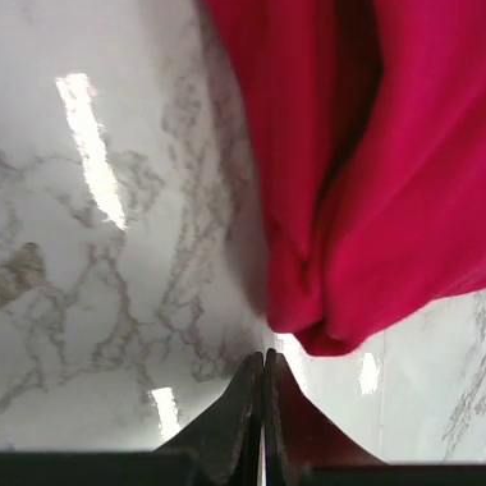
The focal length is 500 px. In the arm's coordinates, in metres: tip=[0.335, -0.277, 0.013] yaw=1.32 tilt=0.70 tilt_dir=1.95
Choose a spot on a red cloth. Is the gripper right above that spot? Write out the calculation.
Red cloth: pixel (441, 136)
Going straight down, the gripper lands at: (255, 360)
Gap right in the picture ≈ 0.023 m
Gap up in the picture ≈ 0.069 m
Picture right, in the arm's axes = (cos(yaw), sin(yaw)) = (cos(1.32), sin(1.32)) = (0.248, 0.969)
Picture up, in the arm's axes = (-sin(yaw), cos(yaw)) = (-0.969, 0.248)
Move = gap right × picture right + gap up × picture up = 0.023 × (0.248, 0.969) + 0.069 × (-0.969, 0.248) = (-0.061, 0.039) m
Target = tip + move = (0.335, -0.277) + (-0.061, 0.039) = (0.274, -0.238) m
Length of the move = √((-0.061)² + 0.039²) = 0.072 m
Lined up (within 0.02 m)? 0.072 ≥ 0.02, so no
